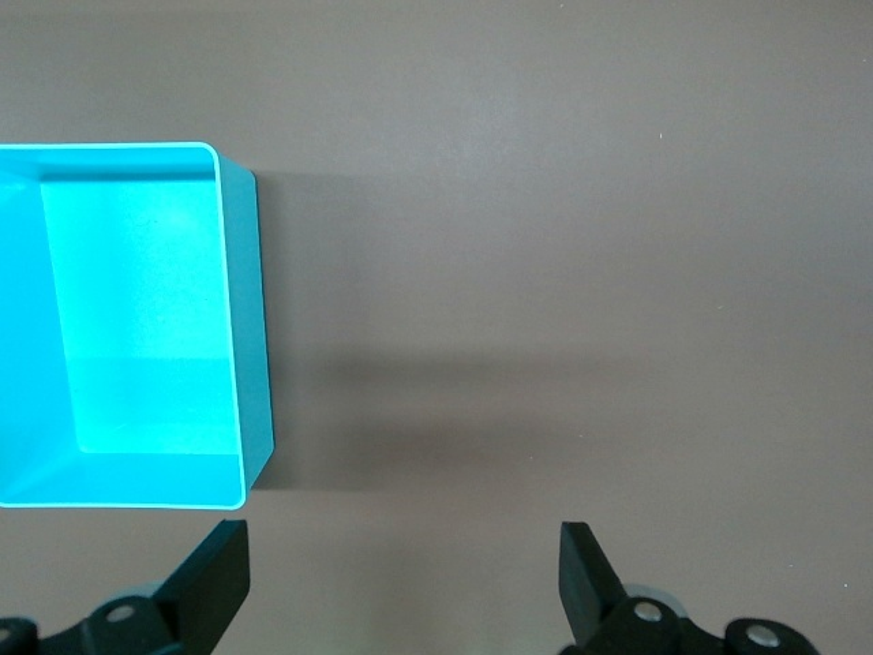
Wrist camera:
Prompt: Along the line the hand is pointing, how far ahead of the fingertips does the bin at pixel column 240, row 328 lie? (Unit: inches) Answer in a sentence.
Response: The axial distance from the jaws to the bin at pixel column 240, row 328 is 12.5 inches.

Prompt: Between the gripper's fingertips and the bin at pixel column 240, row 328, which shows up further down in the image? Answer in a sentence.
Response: The gripper's fingertips are further down in the image.

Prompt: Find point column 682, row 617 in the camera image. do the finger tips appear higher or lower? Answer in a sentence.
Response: In the camera image, the finger tips appear higher than point column 682, row 617.

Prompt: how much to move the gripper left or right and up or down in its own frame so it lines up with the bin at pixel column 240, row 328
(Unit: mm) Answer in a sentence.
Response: To line the gripper up with the bin at pixel column 240, row 328 in its own frame, it should move 171 millimeters left and 39 millimeters up.

